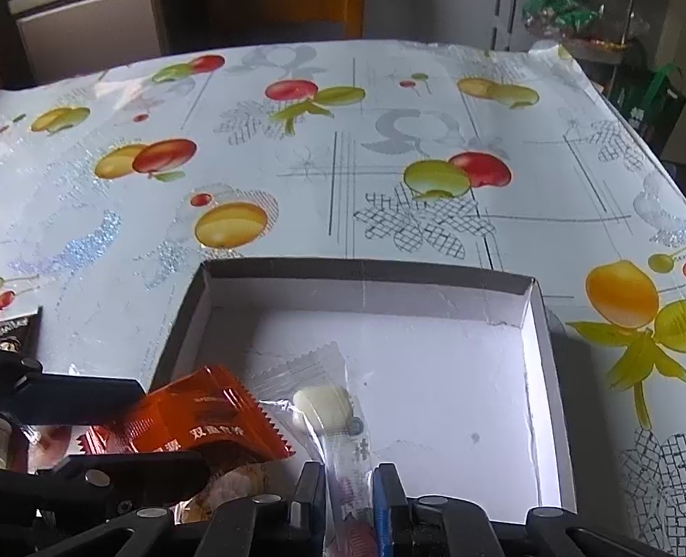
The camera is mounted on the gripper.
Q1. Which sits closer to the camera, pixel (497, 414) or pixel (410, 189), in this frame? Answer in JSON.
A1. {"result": "pixel (497, 414)"}

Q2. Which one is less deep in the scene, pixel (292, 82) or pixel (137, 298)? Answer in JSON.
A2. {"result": "pixel (137, 298)"}

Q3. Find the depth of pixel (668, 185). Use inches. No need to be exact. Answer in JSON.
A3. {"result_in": 14}

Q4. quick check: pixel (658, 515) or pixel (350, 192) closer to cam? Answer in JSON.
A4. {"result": "pixel (658, 515)"}

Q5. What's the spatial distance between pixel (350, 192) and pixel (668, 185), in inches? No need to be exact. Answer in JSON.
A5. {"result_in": 10}

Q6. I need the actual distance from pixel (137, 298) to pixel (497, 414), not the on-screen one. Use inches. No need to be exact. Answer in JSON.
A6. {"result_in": 9}

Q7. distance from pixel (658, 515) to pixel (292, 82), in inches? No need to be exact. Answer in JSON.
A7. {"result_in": 21}

